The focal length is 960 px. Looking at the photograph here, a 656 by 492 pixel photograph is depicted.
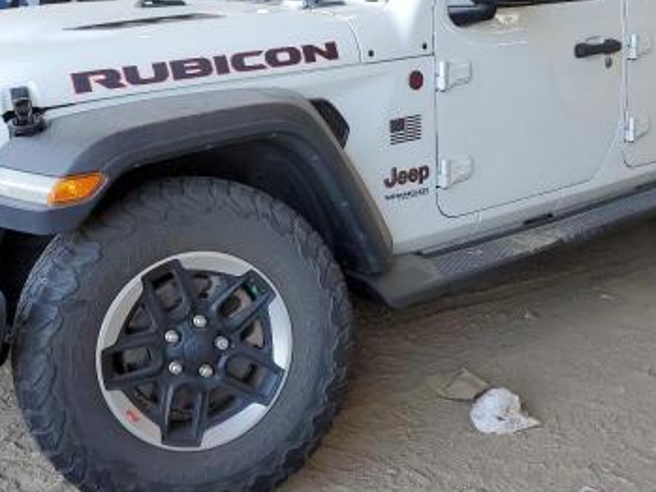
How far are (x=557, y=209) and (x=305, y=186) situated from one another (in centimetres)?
124

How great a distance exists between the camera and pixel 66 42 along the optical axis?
101 inches

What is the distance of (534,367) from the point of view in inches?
140

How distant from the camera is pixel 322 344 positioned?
263 centimetres

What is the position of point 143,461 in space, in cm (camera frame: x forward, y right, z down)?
(246, -46, 53)

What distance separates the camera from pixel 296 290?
258 centimetres

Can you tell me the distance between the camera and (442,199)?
10.2ft

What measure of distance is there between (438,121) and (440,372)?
38.2 inches

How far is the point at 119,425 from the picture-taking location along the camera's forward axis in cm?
242

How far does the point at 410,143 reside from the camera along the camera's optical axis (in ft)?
9.69

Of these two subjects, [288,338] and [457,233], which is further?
[457,233]

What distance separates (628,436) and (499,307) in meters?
1.04

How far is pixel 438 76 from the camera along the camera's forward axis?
2.97m

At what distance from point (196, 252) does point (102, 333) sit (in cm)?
30

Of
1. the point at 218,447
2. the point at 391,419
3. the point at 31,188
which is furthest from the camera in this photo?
the point at 391,419

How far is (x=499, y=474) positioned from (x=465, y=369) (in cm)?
68

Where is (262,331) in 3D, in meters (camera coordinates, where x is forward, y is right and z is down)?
(2.63, -0.18, 0.23)

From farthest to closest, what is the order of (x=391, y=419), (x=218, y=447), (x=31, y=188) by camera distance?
(x=391, y=419)
(x=218, y=447)
(x=31, y=188)

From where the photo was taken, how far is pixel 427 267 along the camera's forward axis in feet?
9.90

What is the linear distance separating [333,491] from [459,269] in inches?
31.2

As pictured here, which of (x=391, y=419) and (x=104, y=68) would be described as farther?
(x=391, y=419)

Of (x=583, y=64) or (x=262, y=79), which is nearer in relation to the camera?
(x=262, y=79)

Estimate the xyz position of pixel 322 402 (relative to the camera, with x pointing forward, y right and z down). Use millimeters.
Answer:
(2646, -14, 422)
